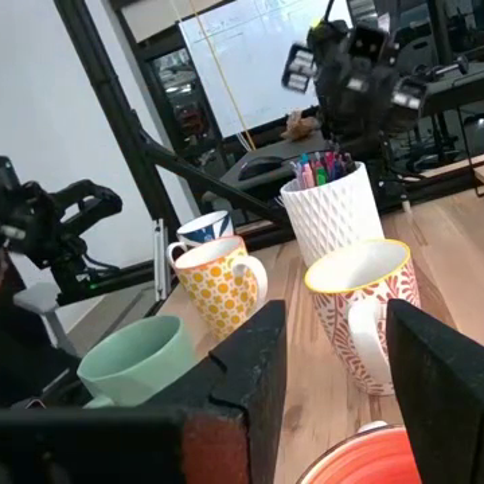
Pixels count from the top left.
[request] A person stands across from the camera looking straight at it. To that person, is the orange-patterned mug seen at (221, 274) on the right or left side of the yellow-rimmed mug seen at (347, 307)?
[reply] right
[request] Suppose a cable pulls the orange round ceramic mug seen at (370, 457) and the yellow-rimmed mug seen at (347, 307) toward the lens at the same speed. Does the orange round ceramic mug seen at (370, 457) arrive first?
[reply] yes
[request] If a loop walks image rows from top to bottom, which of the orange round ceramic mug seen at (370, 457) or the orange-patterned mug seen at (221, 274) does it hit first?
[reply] the orange-patterned mug
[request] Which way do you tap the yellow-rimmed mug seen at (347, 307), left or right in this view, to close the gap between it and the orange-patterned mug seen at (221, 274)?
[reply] left
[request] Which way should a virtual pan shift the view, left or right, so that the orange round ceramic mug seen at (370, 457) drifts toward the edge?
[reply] left
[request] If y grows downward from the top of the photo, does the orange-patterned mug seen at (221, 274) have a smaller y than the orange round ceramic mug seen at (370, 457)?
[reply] yes
